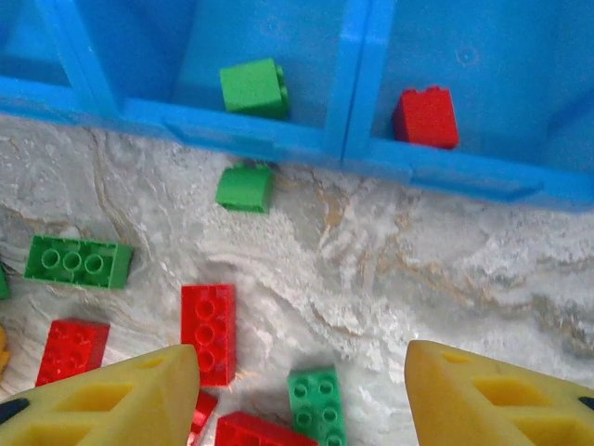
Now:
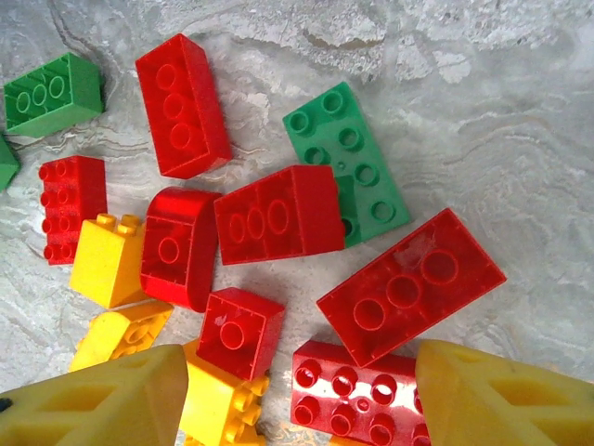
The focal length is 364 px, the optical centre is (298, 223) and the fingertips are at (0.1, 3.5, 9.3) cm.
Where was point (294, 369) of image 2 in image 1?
out of view
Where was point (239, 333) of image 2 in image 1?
out of view
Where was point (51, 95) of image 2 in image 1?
[86, 268]
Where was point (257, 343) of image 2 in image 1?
out of view
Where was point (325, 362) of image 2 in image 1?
out of view
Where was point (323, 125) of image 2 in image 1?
[314, 396]
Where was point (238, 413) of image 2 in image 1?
out of view
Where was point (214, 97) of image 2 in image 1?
[233, 322]
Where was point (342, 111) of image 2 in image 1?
[330, 393]
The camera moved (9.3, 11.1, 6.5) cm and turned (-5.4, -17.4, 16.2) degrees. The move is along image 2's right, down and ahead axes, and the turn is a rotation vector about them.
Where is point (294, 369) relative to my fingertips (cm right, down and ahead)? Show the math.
Match in image 1: out of view, so can't triangulate
Estimated depth ≈ 15.8 cm
Right of the camera = (x - centre x) · depth / focal length = (294 - 298) · 15.8 / 364 = -0.2 cm
Down from the camera = (y - centre y) · depth / focal length = (369 - 223) · 15.8 / 364 = 6.3 cm
From the fingertips = (right, down, depth) - fingertips = (-0.2, 6.3, 15.8) - (0.1, 3.5, 9.3) = (-0.3, 2.8, 6.5) cm
If I closed now, would that point be between the fingertips? no
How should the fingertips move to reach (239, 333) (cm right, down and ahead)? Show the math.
Match in image 1: out of view, so can't triangulate
Estimated depth ≈ 16.6 cm
Right of the camera = (x - centre x) · depth / focal length = (239 - 298) · 16.6 / 364 = -2.7 cm
Down from the camera = (y - centre y) · depth / focal length = (333 - 223) · 16.6 / 364 = 5.0 cm
From the fingertips = (right, down, depth) - fingertips = (-2.7, 5.0, 16.6) - (0.1, 3.5, 9.3) = (-2.8, 1.5, 7.3) cm
If I closed now, would that point be between the fingertips? no
